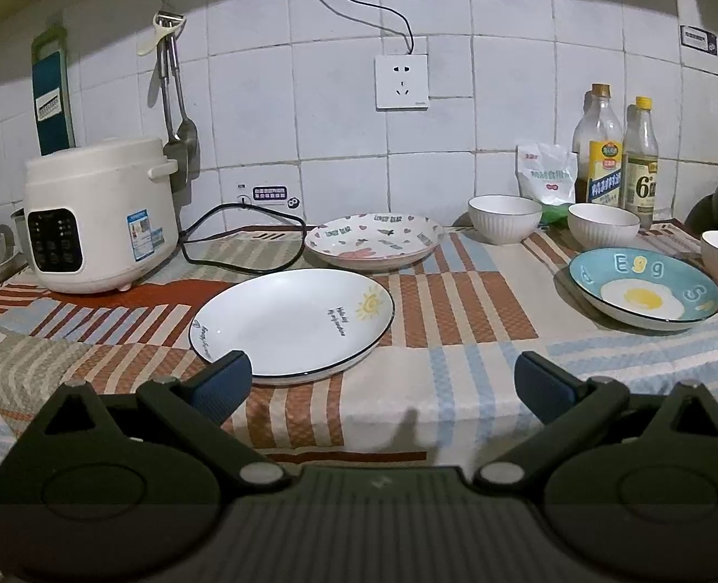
<question>Estimate how far from the lens the spot at pixel (438, 280) is. Use a full sentence.</question>
<answer>The camera sees the spot at pixel (438, 280) at a depth of 50.2 centimetres.</answer>
<question>Estimate how far from the lens the spot at pixel (482, 191) is. Use a full sentence.</question>
<answer>The camera sees the spot at pixel (482, 191) at a depth of 67.7 centimetres.</answer>
<question>Estimate how far from the lens the spot at pixel (401, 166) is. Use a full sentence.</question>
<answer>The camera sees the spot at pixel (401, 166) at a depth of 66.5 centimetres.</answer>
